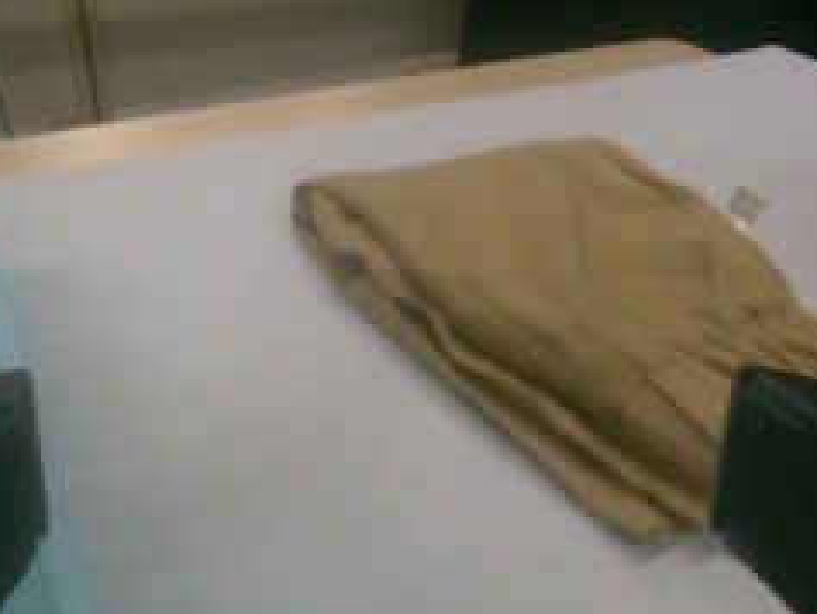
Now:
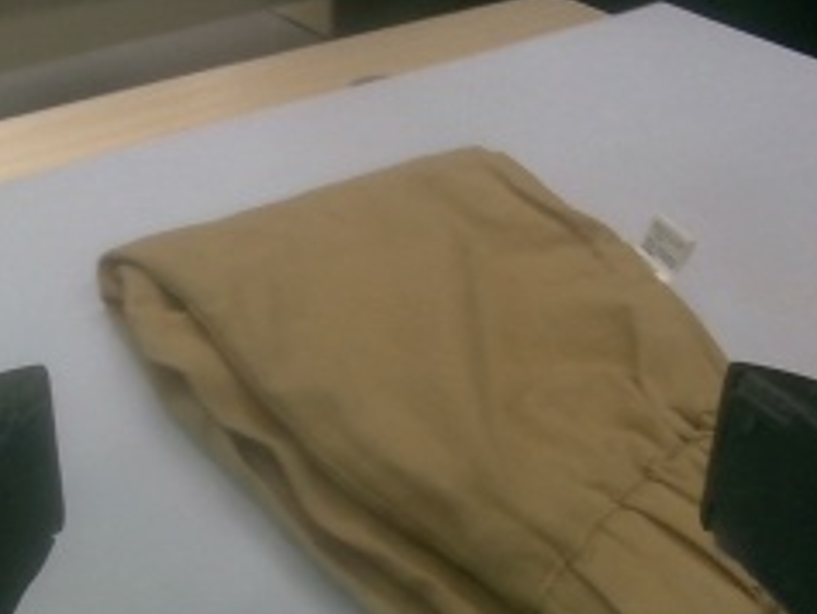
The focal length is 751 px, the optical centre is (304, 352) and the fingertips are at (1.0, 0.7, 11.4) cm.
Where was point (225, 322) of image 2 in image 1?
[393, 228]
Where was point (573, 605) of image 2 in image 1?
[646, 405]
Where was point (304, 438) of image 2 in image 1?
[448, 304]
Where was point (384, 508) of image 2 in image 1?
[504, 351]
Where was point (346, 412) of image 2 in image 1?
[483, 285]
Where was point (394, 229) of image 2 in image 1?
[522, 183]
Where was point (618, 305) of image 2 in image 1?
[701, 241]
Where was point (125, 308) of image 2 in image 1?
[313, 219]
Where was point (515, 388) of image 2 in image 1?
[612, 289]
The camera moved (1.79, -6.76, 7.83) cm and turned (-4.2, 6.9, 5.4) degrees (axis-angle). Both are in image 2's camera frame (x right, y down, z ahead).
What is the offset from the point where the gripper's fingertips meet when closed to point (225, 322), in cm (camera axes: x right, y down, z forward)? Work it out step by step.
In image 1: (393, 228)
Lens distortion: small
Corrected for the turn = (393, 228) rotated by (4.2, -6.9, -5.4) degrees = (288, 168)
Disparity in y = 168 − 322 = -154 px
Pixels from centre = 168 − 352 = -184 px
Depth = (focal length × move down − pixels from centre × move ahead) / disparity = (751 × (-6.76) − (-184) × 7.83) / (-154) = (-5076.76 − (-1440.72)) / (-154) = -3636.04 / (-154) = 23.6 cm
Right of the camera = (x − centre x) × depth / focal length = (225 − 304) × 23.6 / 751 = -2.5 cm
Down from the camera = (y − centre y) × depth / focal length = (322 − 352) × 23.6 / 751 = -0.9 cm
Offset = (right, down, depth) − fingertips = (-2.5, -0.9, 23.6) − (1.0, 0.7, 11.4) = (-3.5, -1.6, 12.2) cm
Would the fingertips close on that exact spot? no
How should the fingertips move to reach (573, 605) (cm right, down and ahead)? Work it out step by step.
In image 1: (646, 405)
Lens distortion: small
Corrected for the turn = (646, 405) rotated by (4.2, -6.9, -5.4) degrees = (543, 322)
Disparity in y = 322 − 605 = -283 px
Pixels from centre = 322 − 352 = -30 px
Depth = (focal length × move down − pixels from centre × move ahead) / disparity = (751 × (-6.76) − (-30) × 7.83) / (-283) = (-5076.76 − (-234.9)) / (-283) = -4841.86 / (-283) = 17.1 cm
Right of the camera = (x − centre x) × depth / focal length = (573 − 304) × 17.1 / 751 = 6.1 cm
Down from the camera = (y − centre y) × depth / focal length = (605 − 352) × 17.1 / 751 = 5.8 cm
Offset = (right, down, depth) − fingertips = (6.1, 5.8, 17.1) − (1.0, 0.7, 11.4) = (5.1, 5.1, 5.7) cm
Would the fingertips close on that exact spot? no
